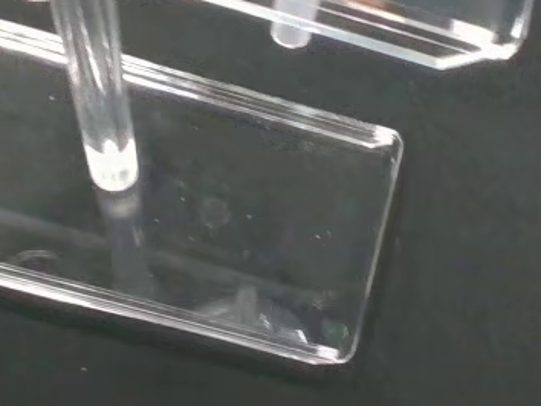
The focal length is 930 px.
The distance between the camera and the point at (259, 330) comes out to 33 cm.
The segment joining the point at (259, 330) and the point at (87, 22) has a length of 13 cm.
As far as I can tell, the point at (194, 290) is 33 cm from the camera.
Taking depth into account, the point at (194, 290) and the point at (395, 214) are 8 cm apart.
